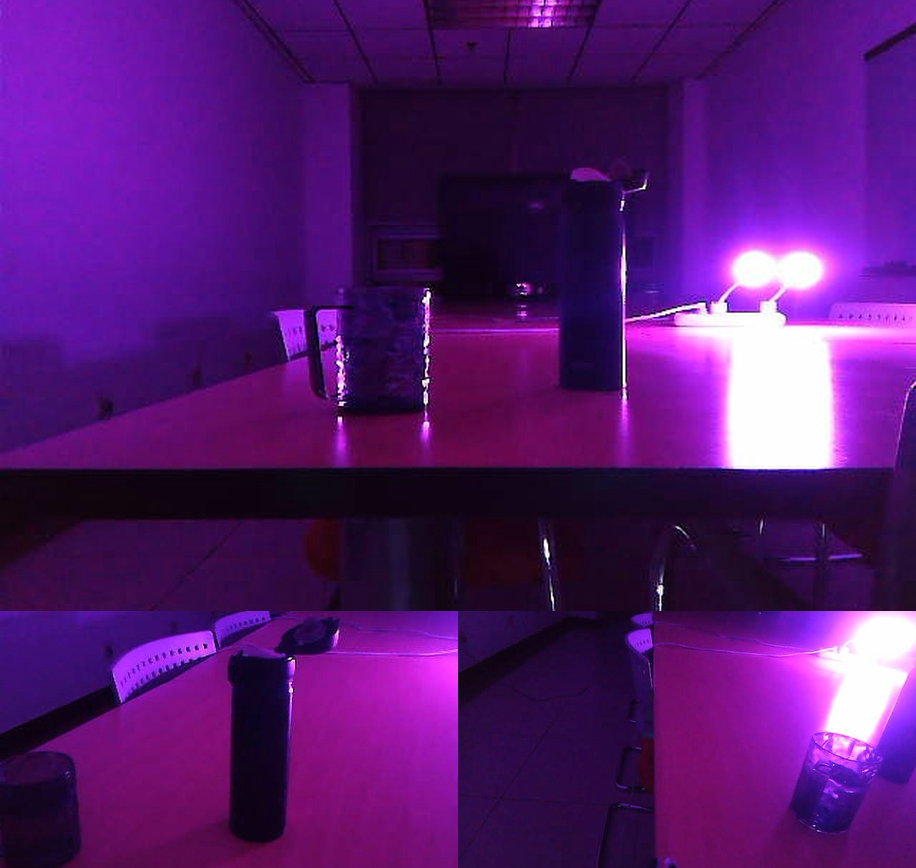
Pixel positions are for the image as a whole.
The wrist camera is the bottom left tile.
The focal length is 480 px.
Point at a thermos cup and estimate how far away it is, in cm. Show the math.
Position in the image: (259, 747)
Edge pixels: (261, 650), (261, 842)
Apparent size = 842 - 650 = 192 px
Actual size ~ 21.0 cm
Distance = focal length * actual size / apparent size = 480 * 21.0 / 192 = 52.5 cm
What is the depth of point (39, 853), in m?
0.47
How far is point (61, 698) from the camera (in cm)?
299.5
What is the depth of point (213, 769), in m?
0.70
